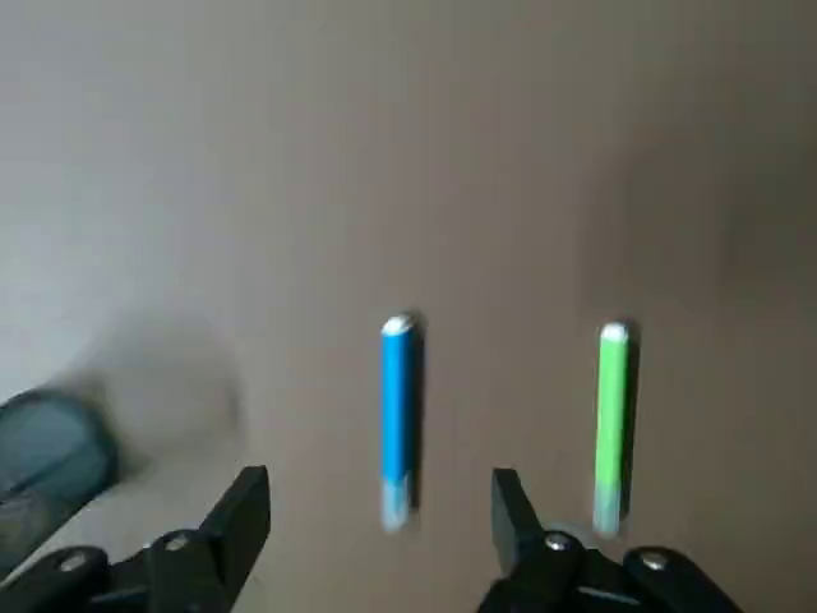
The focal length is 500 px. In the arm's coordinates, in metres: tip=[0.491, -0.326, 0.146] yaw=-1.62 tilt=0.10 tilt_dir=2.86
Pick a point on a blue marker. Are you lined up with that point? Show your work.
Blue marker: pixel (397, 409)
Going straight down, the gripper lands at: (401, 352)
Offset right in the picture ≈ -0.002 m
Offset up in the picture ≈ -0.036 m
Picture right, in the arm's axes = (cos(yaw), sin(yaw)) = (cos(-1.62), sin(-1.62)) = (-0.049, -0.999)
Picture up, in the arm's axes = (-sin(yaw), cos(yaw)) = (0.999, -0.049)
Move = offset right * picture right + offset up * picture up = -0.002 * (-0.049, -0.999) + (-0.036) * (0.999, -0.049) = (-0.036, 0.004) m
Target = tip + move = (0.491, -0.326) + (-0.036, 0.004) = (0.455, -0.322) m
Length of the move = sqrt((-0.036)^2 + 0.004^2) = 0.036 m
Lined up (within 0.02 m)? 0.036 >= 0.02, so no
